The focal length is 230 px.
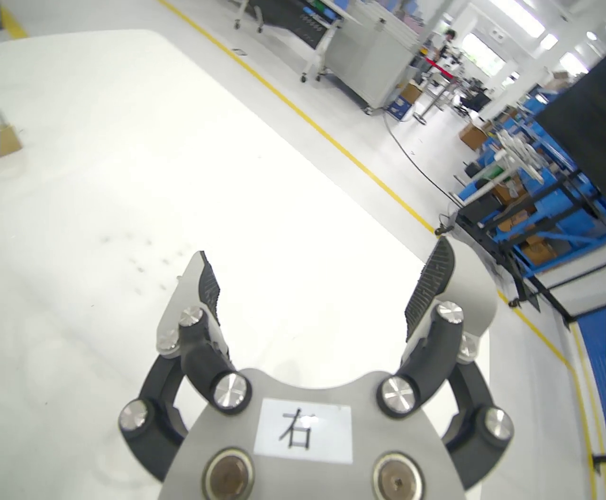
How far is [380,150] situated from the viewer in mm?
2392

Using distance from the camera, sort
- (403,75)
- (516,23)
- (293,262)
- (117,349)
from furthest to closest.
(516,23)
(403,75)
(293,262)
(117,349)

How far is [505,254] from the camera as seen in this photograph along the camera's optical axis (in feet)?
6.794

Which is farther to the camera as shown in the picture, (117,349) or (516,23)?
(516,23)

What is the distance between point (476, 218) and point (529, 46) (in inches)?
202.91

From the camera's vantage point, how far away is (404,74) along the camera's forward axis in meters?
2.767

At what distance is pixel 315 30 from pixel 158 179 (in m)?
2.836

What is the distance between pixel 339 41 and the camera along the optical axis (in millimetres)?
2491

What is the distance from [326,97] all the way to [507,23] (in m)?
4.926

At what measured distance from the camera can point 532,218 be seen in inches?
80.52

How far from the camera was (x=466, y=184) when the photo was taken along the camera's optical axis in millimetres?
3098

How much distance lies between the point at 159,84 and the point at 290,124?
5.482ft

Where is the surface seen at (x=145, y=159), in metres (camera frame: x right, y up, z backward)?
(-0.218, 0.126, -0.302)

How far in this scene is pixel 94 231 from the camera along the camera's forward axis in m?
0.237

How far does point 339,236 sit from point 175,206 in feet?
0.838

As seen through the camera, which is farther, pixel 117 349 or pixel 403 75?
pixel 403 75

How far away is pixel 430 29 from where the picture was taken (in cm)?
225.2

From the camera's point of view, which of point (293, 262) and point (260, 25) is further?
point (260, 25)

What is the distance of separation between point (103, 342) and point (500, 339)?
7.174 feet

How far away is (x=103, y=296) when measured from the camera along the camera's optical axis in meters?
0.215

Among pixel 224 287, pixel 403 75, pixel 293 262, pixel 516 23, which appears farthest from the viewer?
pixel 516 23

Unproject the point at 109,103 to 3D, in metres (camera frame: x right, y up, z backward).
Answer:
(-0.299, 0.225, -0.318)

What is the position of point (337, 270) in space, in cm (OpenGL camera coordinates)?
(5.7, -3.0, -35.7)
